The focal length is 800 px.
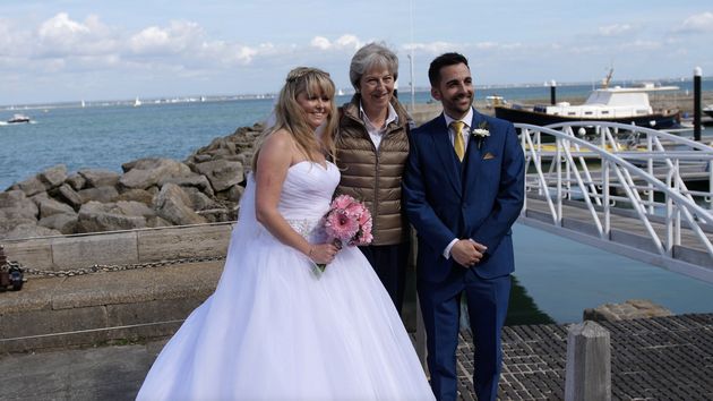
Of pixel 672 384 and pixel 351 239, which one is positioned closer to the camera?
pixel 351 239

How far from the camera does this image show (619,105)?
3547 centimetres

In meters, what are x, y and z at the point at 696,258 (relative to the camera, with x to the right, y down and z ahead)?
(2.86, 0.49, 6.70)

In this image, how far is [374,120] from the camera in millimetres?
3797

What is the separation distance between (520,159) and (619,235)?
183 inches

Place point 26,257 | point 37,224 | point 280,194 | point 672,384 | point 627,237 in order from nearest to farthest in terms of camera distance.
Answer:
point 280,194 → point 672,384 → point 26,257 → point 627,237 → point 37,224

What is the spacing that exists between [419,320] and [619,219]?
5.11m

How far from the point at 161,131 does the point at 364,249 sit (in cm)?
6890

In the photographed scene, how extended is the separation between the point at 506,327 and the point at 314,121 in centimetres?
330

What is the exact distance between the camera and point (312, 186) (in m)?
3.53

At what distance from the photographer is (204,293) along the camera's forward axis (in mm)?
5555

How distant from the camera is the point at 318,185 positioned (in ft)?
11.6

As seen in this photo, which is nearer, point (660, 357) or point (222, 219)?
point (660, 357)

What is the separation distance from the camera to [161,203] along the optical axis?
10.1m

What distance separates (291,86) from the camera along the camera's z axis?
346cm

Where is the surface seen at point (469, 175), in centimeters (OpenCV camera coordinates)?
(52, -12, 367)

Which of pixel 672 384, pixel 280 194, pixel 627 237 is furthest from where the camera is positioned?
pixel 627 237

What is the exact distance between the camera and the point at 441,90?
3.68 m

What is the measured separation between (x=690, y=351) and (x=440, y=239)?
287 cm

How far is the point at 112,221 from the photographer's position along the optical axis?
8.01 metres

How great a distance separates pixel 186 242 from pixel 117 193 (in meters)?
8.20

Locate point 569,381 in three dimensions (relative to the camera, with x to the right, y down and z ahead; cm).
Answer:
(84, 71, 315)

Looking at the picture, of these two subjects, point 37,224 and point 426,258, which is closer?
point 426,258
